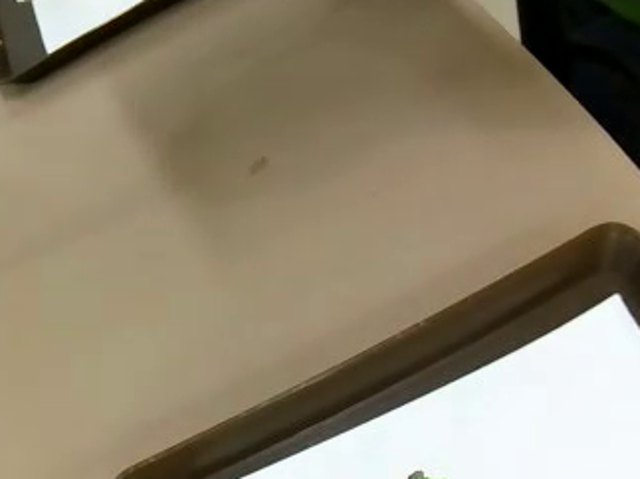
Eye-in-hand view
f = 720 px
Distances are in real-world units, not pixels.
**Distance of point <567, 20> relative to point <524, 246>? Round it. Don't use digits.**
Thirty-four centimetres.

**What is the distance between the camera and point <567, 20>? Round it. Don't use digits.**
Seventy centimetres.

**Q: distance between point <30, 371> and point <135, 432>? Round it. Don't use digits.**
Eleven centimetres.

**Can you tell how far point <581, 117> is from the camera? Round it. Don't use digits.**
Fifty-two centimetres.

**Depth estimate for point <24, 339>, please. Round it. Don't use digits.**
Fifty-three centimetres.

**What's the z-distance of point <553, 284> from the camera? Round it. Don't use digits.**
Forty-five centimetres.

